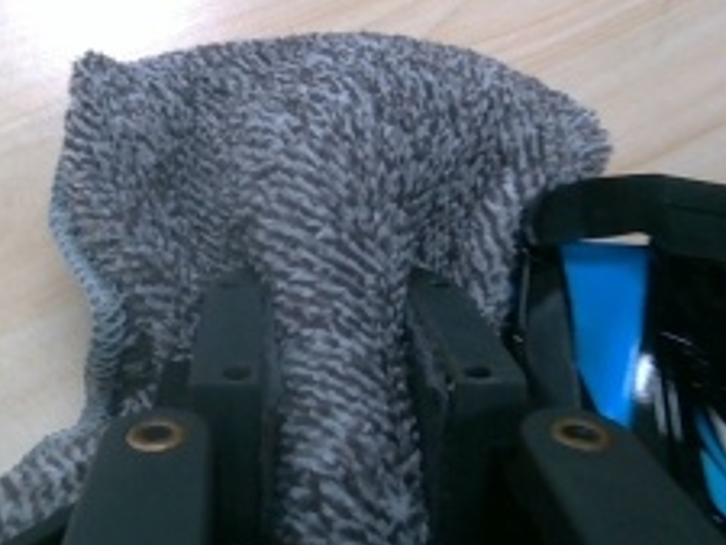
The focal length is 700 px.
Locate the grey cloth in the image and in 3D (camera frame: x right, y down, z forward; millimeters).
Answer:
(337, 169), at (-3, -13, 89)

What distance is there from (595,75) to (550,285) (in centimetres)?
10.8

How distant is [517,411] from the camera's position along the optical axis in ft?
0.24

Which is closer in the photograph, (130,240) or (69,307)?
(130,240)

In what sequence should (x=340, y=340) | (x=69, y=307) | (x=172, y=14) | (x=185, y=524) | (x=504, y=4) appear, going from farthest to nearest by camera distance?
(x=504, y=4) > (x=172, y=14) > (x=69, y=307) > (x=340, y=340) > (x=185, y=524)

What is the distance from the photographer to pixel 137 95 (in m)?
0.09

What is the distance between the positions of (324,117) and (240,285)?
0.02m

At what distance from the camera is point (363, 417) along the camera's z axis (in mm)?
80

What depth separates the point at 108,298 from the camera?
0.288 ft

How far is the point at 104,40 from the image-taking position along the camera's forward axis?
0.517ft

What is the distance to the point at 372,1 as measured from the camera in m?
0.18

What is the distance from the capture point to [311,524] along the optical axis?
73 mm

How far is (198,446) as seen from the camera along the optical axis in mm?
64

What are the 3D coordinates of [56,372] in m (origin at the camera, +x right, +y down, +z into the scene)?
(-0.053, 0.017, 0.115)

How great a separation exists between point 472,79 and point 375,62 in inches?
0.57

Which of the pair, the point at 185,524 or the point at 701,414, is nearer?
the point at 185,524

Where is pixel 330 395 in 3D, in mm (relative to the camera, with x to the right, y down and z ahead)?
(-4, 14, 80)

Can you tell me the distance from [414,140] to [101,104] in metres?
0.04
